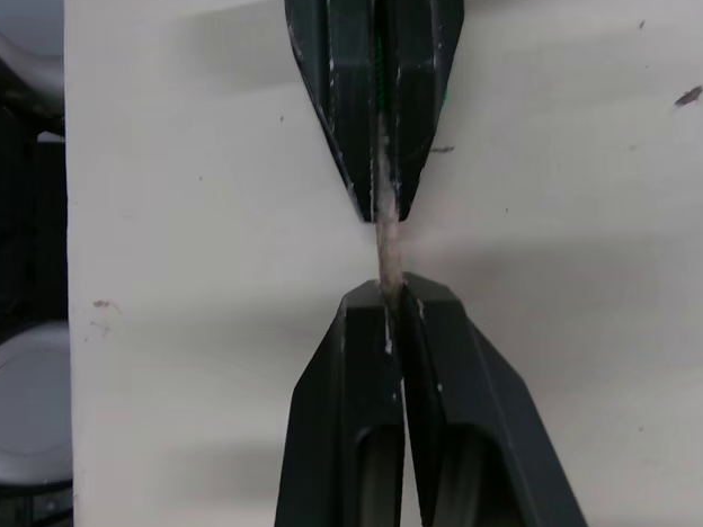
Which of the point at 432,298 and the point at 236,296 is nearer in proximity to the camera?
the point at 432,298

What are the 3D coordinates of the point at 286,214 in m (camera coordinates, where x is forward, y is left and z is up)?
(0.106, 0.016, 0.012)

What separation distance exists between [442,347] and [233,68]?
0.284ft

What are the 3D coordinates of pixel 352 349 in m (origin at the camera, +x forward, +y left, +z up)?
(0.065, 0.000, -0.013)

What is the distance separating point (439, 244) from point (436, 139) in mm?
25

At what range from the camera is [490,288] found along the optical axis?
0.323 ft

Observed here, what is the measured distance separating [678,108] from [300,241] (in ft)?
0.307

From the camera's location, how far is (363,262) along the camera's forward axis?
102 millimetres

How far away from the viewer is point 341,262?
0.337ft

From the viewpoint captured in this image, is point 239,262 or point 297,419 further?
point 239,262

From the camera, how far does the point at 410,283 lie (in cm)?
8.5

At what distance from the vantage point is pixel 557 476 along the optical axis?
0.186ft

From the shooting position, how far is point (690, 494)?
95 millimetres

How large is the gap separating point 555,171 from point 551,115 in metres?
0.014

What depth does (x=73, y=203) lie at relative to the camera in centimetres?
11.4

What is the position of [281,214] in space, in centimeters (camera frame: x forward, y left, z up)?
(10.6, 1.7, 1.2)

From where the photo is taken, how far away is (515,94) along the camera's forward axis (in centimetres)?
10.3

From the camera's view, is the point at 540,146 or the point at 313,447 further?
the point at 540,146

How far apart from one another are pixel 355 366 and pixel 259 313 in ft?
0.158

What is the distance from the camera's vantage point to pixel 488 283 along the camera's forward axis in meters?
0.099
